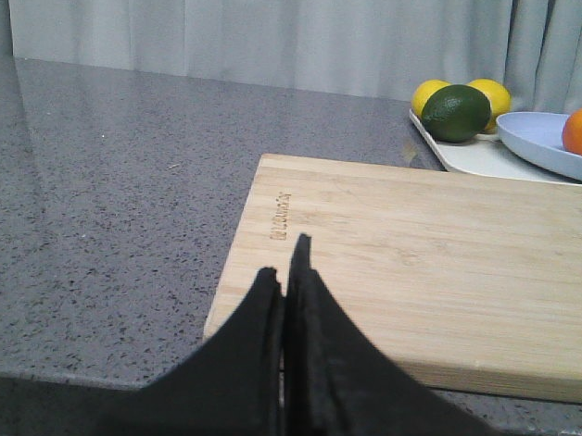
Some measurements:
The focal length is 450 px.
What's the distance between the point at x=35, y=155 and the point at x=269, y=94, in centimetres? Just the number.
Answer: 38.5
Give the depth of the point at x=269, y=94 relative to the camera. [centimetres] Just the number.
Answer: 70.5
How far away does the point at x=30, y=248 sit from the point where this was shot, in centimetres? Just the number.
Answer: 27.4
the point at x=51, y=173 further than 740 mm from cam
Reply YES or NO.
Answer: NO
